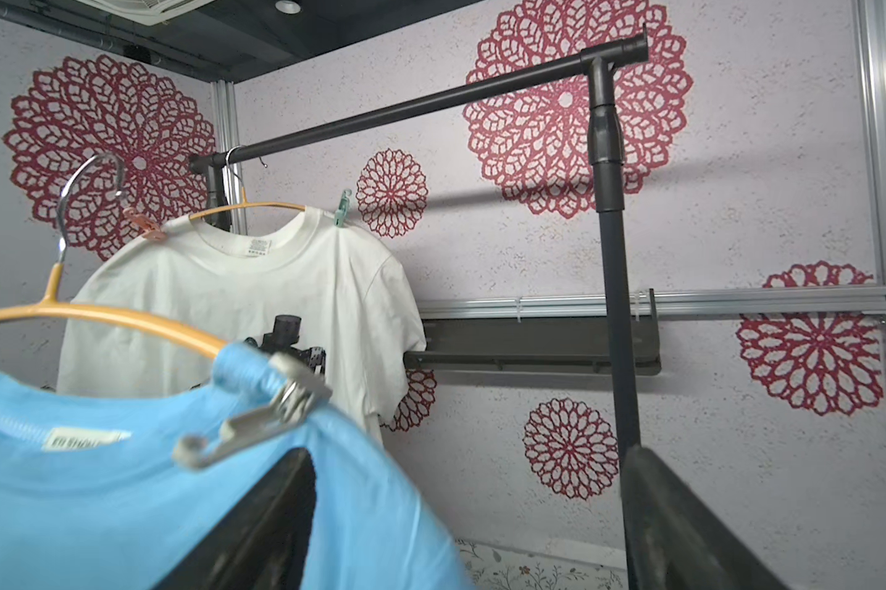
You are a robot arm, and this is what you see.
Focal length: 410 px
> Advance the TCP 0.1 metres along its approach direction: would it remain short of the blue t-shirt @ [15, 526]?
Nope.
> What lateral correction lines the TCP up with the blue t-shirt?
The left/right gap between the gripper fingers and the blue t-shirt measures 0.220 metres left.
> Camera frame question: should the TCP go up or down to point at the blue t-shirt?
In this camera frame, the fingers aim at the blue t-shirt once they move down.
